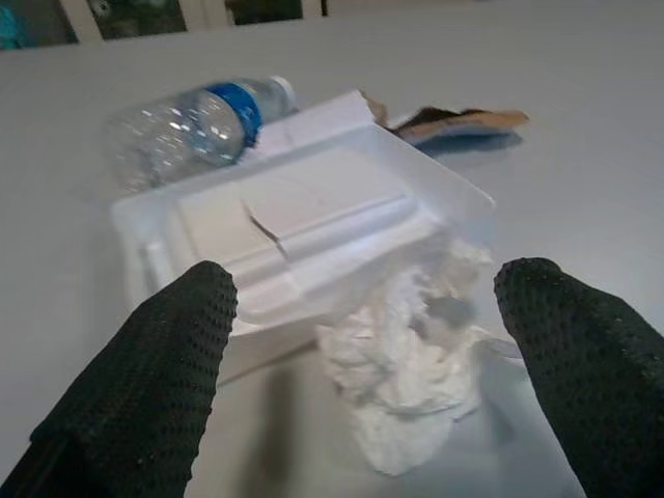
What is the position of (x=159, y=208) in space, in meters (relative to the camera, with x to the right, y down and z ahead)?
(-0.086, -0.021, 0.204)

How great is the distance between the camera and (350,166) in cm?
21.9

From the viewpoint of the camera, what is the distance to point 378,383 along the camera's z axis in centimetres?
13.7

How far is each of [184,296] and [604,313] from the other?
0.249 ft

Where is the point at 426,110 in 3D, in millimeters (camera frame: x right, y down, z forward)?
(59, -90, 269)

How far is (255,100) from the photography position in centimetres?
27.2

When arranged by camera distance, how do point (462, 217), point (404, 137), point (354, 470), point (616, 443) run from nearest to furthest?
point (616, 443)
point (354, 470)
point (462, 217)
point (404, 137)

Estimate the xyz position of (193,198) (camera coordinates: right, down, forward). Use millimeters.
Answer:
(-70, -25, 206)

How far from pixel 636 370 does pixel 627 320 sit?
12 millimetres

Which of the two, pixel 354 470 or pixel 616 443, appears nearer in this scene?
pixel 616 443

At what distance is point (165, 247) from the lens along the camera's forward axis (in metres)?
0.18

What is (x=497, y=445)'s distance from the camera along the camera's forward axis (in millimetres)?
137

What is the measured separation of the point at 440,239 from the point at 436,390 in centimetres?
6.3

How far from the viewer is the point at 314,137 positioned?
0.828 ft

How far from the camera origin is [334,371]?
13.9cm

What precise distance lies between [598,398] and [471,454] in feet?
0.26

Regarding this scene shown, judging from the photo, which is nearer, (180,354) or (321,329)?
(180,354)

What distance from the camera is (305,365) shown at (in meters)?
0.16

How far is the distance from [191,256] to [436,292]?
0.331 feet

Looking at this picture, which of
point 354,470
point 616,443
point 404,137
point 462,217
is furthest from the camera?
point 404,137

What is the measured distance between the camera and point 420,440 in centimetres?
13.6

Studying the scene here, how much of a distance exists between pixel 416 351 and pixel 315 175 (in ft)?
0.34
